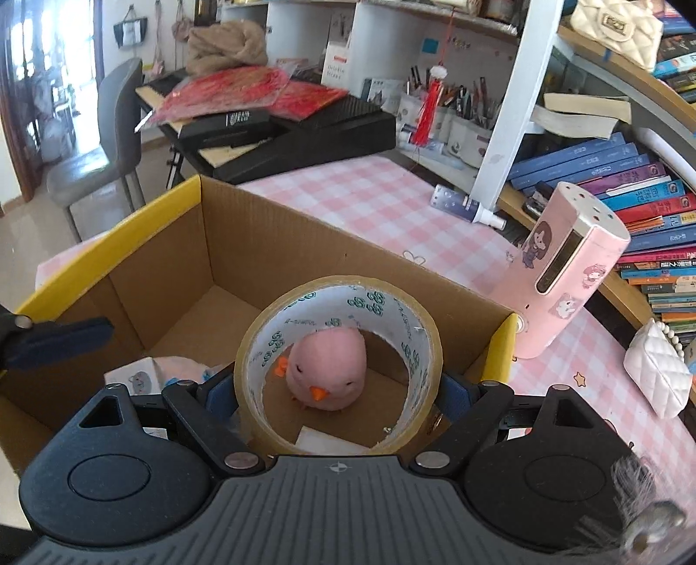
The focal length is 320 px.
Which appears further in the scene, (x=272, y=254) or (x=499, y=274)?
(x=499, y=274)

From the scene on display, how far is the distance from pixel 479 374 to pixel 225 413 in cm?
13.5

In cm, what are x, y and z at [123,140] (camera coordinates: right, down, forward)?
(-83.4, -58.1, 97.0)

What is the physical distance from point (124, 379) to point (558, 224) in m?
0.300

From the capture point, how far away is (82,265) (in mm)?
147

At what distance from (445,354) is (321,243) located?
4.18 inches

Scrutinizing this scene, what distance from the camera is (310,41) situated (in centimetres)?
82.3

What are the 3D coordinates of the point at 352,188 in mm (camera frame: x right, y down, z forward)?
(22, -146, 454)

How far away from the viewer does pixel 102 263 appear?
161mm

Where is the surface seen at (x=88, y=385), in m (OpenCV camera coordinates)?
(-0.181, 0.071, 0.178)

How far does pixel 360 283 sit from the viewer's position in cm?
14.1

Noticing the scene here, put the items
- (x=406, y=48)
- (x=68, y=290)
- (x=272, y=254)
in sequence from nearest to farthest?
(x=68, y=290), (x=272, y=254), (x=406, y=48)

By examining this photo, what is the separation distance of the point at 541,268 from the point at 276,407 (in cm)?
23.3

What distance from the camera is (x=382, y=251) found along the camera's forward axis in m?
0.182

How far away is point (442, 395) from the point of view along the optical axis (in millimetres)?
107

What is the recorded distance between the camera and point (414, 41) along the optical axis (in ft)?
2.029

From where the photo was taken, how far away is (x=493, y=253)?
392 mm

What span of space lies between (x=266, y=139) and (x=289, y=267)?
1.159 feet

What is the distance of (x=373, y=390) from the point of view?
243 mm

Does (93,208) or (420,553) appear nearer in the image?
(420,553)

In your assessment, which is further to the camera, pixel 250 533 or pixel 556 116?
pixel 556 116

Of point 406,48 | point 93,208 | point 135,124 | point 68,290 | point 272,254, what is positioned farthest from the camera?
point 93,208

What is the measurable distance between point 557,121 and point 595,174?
100 mm
